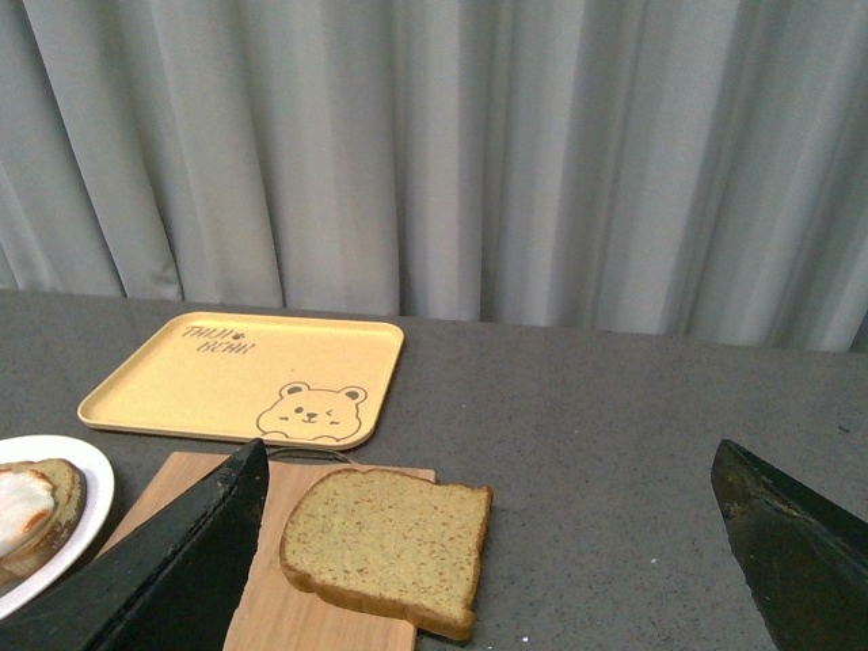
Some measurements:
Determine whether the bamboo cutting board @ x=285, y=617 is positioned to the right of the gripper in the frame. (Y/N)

N

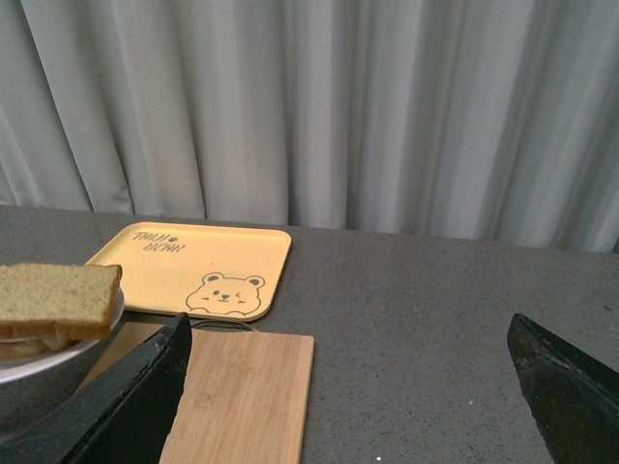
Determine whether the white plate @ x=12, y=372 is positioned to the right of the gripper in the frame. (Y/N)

N

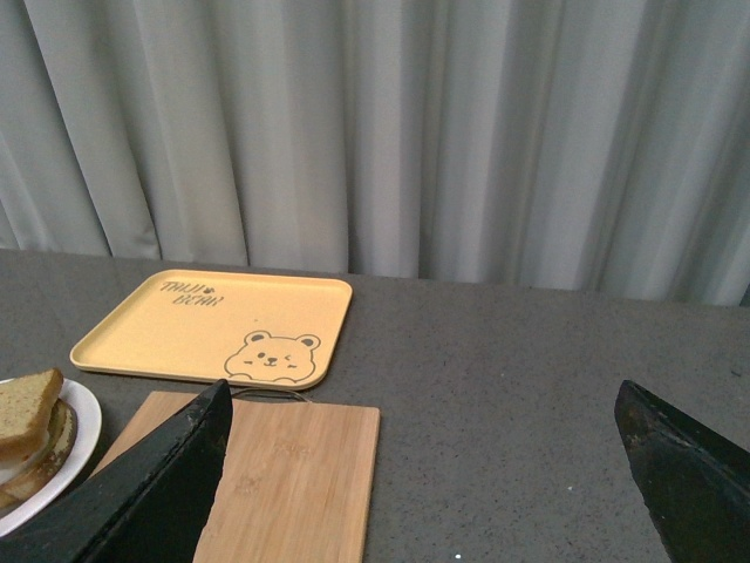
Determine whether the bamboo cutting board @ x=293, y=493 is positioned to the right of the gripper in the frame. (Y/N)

N

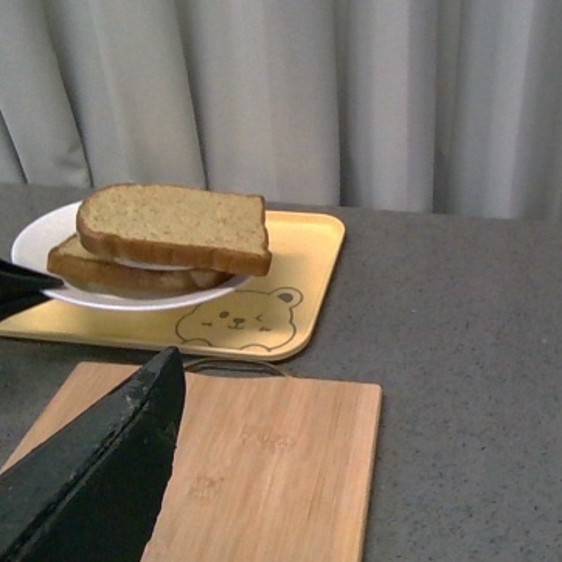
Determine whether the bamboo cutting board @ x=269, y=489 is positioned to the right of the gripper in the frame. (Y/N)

N

